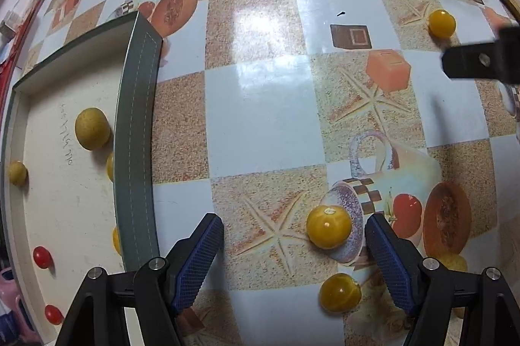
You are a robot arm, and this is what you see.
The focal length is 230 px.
Filling the blank in 'the tan fruit at (x=92, y=130) is to the ___ of the red tomato at (x=406, y=205)', which word makes it false, right or left? -> right
Assuming the lens faces north, is the yellow tomato at (x=328, y=223) east or west of the tan fruit at (x=92, y=130)? -> east
If this image were displayed normally, would the red tomato at (x=406, y=205) show up on the right or left half? -> right
If the robot must leave behind whichever item appears nearer the top of the photo, which of the tan fruit at (x=92, y=130) or the yellow tomato at (x=328, y=223) does it take? -> the yellow tomato
